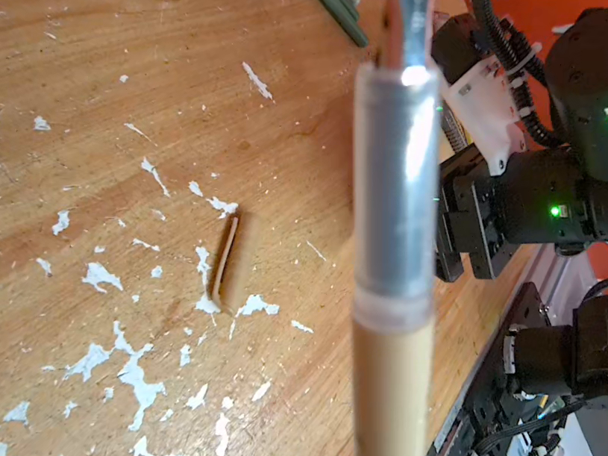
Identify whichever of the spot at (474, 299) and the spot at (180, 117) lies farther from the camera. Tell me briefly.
The spot at (474, 299), by depth.
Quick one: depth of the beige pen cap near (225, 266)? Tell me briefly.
30.3 cm from the camera.
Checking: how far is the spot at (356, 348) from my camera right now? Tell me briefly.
About 6.7 cm.
